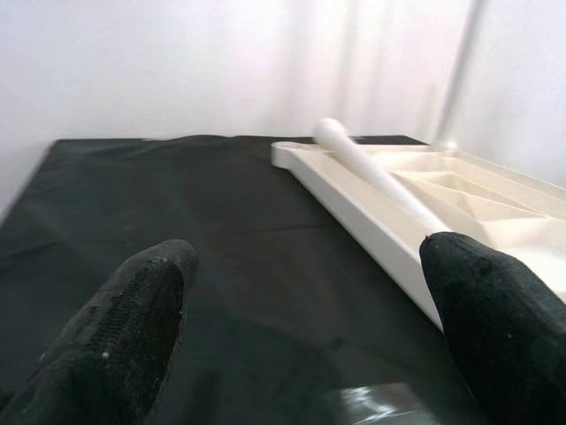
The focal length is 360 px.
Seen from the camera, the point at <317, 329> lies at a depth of 0.24 m.
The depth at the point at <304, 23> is 0.64 m.
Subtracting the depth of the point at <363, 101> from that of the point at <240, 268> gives -0.45 m.
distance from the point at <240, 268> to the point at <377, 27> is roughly 0.59 m
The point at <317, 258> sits 0.32 m from the camera.
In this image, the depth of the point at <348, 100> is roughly 0.74 m.
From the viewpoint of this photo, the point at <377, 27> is 0.68 m away.
